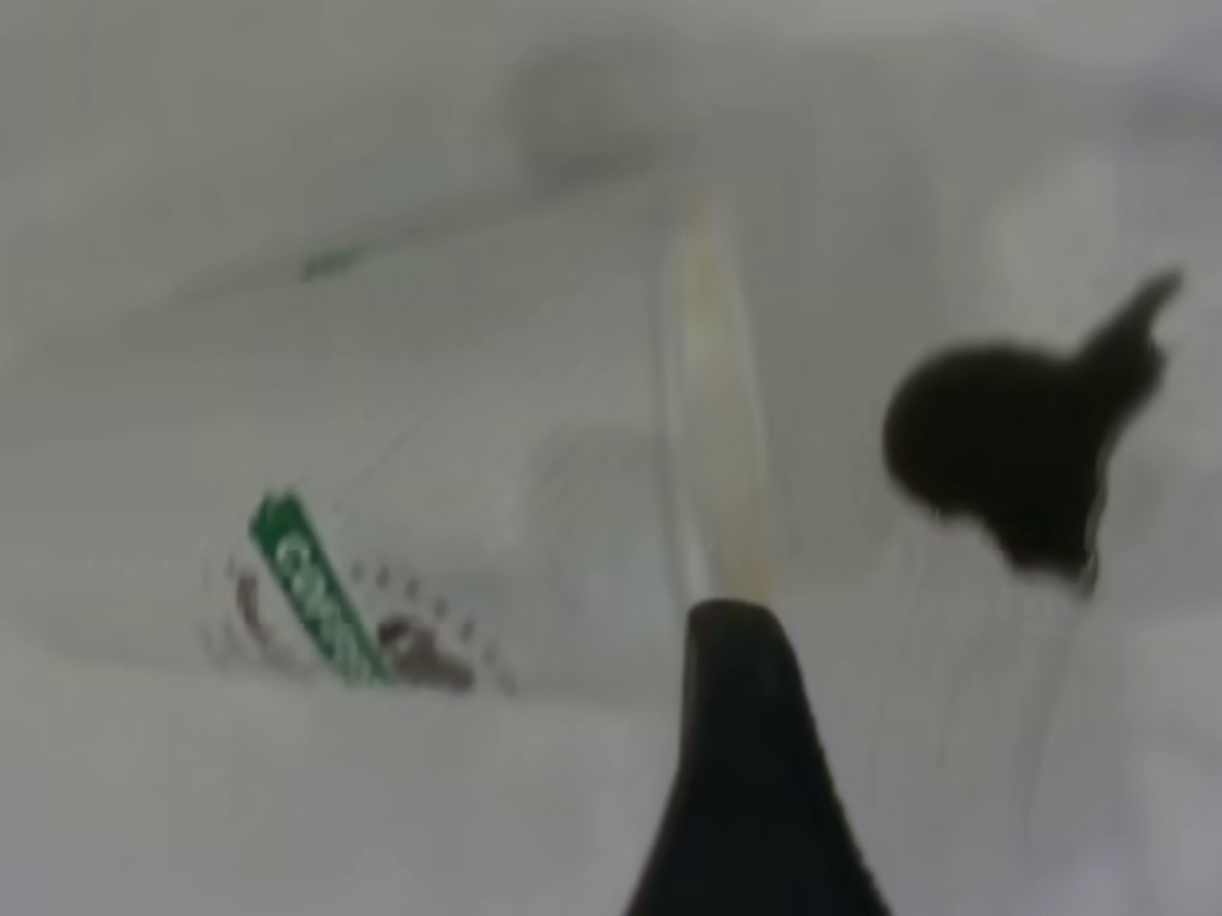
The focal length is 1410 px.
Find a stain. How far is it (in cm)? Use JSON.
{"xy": [1004, 436], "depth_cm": 26.7}
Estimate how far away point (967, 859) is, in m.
0.276
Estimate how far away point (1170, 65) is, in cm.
25.6
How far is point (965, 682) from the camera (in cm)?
27.3
